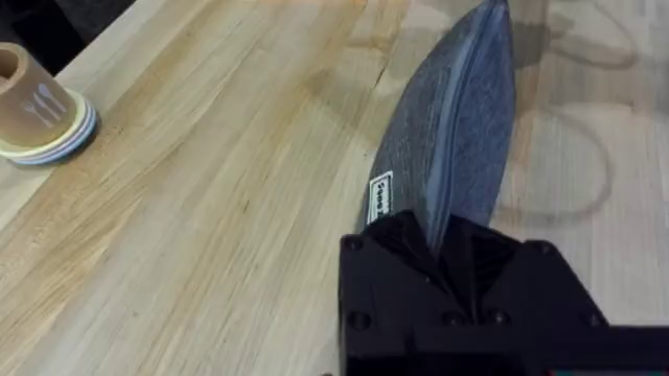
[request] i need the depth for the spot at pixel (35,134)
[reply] 11.9 in
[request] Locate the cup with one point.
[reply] (41,104)
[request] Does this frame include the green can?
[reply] no
